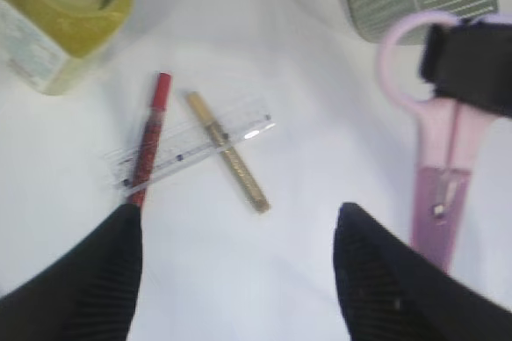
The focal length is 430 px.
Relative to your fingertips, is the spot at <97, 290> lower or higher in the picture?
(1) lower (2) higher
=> (1)
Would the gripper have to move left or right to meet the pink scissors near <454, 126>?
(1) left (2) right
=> (2)
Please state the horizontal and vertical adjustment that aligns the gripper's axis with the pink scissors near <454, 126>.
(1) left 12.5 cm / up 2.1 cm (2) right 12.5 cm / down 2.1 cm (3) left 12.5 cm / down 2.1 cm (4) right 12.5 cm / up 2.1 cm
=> (2)
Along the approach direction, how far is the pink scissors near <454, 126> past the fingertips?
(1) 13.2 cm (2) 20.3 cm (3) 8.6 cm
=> (1)
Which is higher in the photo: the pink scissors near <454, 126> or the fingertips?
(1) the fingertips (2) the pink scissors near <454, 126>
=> (2)
